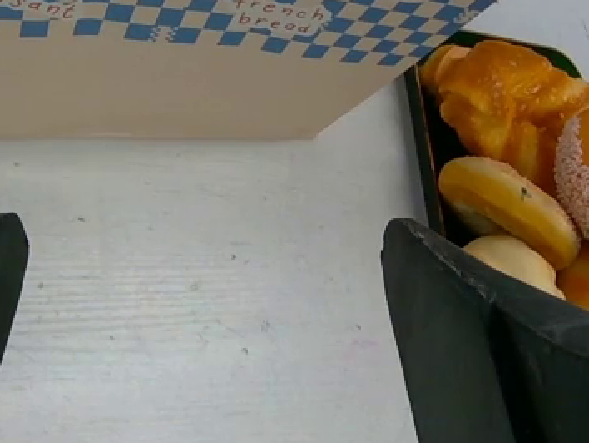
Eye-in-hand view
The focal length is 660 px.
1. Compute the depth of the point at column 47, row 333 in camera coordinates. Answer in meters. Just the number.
0.338
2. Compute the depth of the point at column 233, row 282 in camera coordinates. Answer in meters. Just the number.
0.397
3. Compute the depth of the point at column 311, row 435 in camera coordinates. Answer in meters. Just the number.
0.398
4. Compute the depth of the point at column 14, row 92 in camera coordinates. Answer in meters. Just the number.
0.304
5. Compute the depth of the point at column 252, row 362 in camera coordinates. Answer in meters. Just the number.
0.390
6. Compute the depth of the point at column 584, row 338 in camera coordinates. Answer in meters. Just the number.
0.085
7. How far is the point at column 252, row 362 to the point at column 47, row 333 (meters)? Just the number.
0.119
